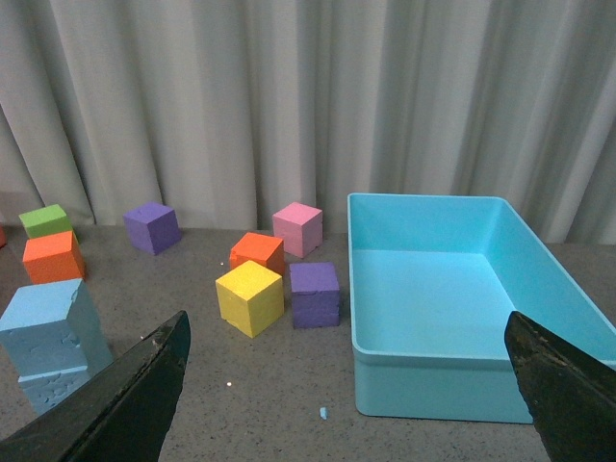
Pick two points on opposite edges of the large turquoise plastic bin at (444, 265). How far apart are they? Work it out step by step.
Real size ≈ 26.6 cm
Edge pixels: (351, 308), (597, 308)
Size in the image = 597 - 351 = 246 px
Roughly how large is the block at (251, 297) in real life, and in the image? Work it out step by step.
Real size ≈ 8.3 cm
Edge pixels: (231, 272), (272, 322)
Size in the image = √((272 - 231)² + (322 - 272)²) = 65 px
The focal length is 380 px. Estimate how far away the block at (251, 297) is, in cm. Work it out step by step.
Distance from the camera = focal length · real size / size in the image = 380 · 8.3 / 65 = 48.5 cm
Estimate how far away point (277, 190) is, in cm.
69.5
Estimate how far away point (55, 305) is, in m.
0.339
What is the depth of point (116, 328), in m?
0.489
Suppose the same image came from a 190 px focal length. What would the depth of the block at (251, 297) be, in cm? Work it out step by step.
Distance from the camera = focal length · real size / size in the image = 190 · 8.3 / 65 = 24.3 cm
